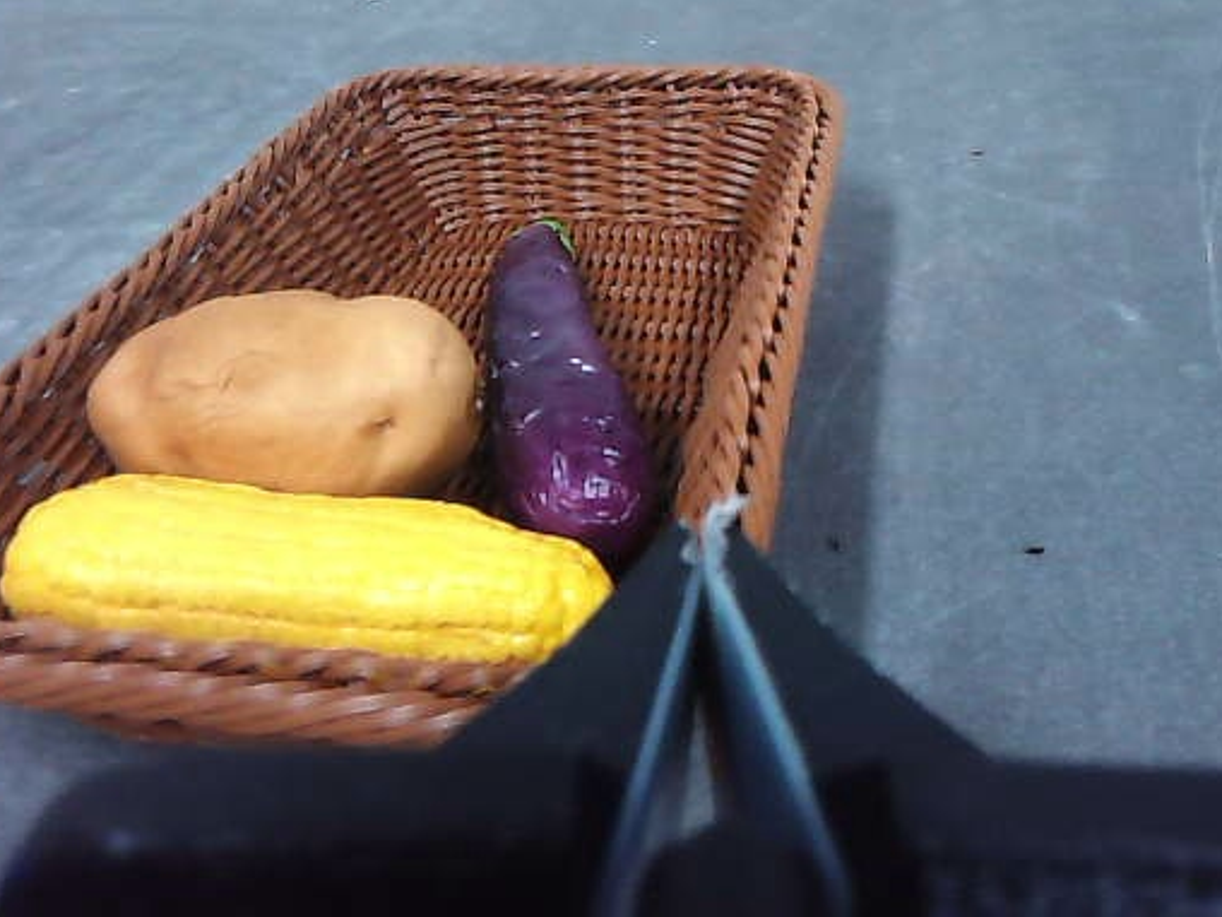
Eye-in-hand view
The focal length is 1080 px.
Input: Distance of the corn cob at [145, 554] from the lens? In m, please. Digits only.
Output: 0.225
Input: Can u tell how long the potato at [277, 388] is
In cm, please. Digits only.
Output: 8.9
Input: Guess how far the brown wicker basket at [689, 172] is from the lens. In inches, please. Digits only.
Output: 16.1
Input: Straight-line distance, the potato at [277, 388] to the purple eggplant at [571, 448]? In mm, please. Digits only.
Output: 68
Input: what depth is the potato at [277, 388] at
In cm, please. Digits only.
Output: 24.9
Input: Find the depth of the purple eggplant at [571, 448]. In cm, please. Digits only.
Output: 25.1
